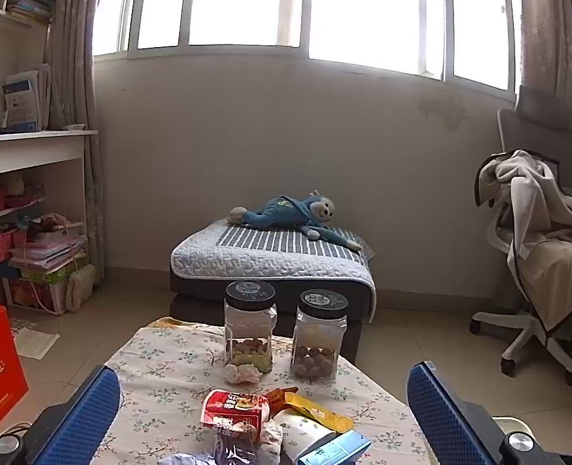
Seen from the camera, the point at column 109, row 35 lies at a depth of 1.37 m.
Along the camera's viewing axis, the point at column 32, row 401 is 0.76 m out.
Going straight from the point at column 471, row 254 to the point at column 109, row 35 covers 2.01 m.
The 3D distance between the point at column 210, row 53 and the point at column 482, row 315 comes to 1.63 m.
The z-distance from the camera to the point at column 482, row 315 is 1.41 m.
The camera sees the point at column 471, row 254 at a depth of 1.56 m.
The estimated depth of the point at column 303, row 114 from the camera is 1.43 m.
By my estimate, the point at column 208, row 24 is 1.36 m from the camera.
